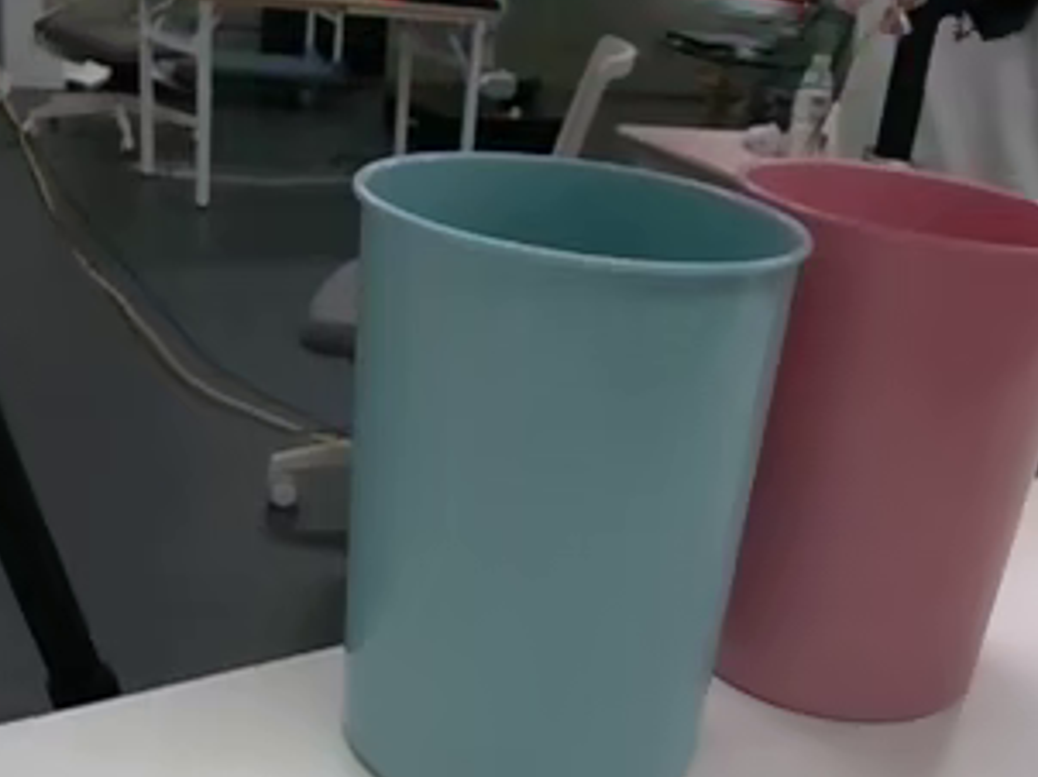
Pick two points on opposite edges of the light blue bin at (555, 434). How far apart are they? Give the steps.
Actual size ≈ 12.7 cm
Edges: (354, 487), (745, 493)
Size in pixels = √((745 - 354)² + (493 - 487)²) = 391 px
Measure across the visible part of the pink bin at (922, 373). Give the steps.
Actual size ≈ 23.3 cm
Edges: (895, 719), (929, 177)
Size in pixels = √((929 - 895)² + (719 - 177)²) = 543 px
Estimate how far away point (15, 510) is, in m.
0.844
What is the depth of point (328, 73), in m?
4.955
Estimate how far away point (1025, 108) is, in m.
1.194
